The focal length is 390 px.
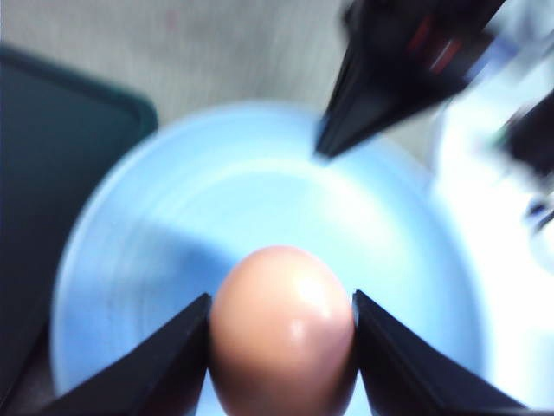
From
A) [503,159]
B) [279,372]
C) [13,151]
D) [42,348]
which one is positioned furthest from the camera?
[503,159]

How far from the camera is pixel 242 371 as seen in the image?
3.67 inches

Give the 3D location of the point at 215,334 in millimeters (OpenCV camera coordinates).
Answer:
(-19, 33, 102)

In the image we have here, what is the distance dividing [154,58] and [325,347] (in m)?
0.31

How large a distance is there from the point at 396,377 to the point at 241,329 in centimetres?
3.7

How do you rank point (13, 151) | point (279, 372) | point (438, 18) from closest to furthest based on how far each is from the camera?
point (279, 372) → point (438, 18) → point (13, 151)

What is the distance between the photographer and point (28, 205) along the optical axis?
258mm

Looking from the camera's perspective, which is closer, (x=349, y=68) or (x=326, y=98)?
(x=349, y=68)

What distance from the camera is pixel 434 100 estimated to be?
0.637 feet

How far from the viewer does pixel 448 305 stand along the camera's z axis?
241 millimetres

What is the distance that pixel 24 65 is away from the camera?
297 mm

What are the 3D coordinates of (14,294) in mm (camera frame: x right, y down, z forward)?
(-163, 52, 235)

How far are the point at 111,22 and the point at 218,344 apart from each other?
337 mm

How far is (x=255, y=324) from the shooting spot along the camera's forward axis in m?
0.10

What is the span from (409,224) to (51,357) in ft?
0.75

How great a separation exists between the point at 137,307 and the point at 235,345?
13.2 cm

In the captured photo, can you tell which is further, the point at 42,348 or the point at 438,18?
the point at 42,348

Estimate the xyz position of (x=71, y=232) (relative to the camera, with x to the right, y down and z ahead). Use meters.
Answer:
(-0.140, 0.016, 0.256)

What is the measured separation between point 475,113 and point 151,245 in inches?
12.92

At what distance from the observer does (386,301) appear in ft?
0.77

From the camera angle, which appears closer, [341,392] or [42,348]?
[341,392]

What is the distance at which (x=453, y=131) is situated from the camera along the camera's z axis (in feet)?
1.22

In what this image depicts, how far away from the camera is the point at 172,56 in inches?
13.35
